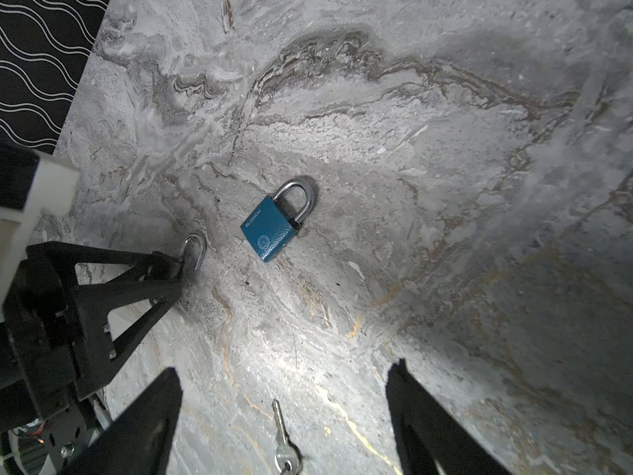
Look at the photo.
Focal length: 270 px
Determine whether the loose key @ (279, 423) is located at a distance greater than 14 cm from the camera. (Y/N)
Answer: Y
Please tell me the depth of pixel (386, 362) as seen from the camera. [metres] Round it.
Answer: 0.17 m
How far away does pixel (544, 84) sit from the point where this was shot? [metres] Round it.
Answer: 0.16 m
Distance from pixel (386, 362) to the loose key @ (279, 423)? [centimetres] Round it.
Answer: 9 cm
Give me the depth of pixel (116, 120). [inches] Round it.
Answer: 13 in
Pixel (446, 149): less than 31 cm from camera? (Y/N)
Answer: Y
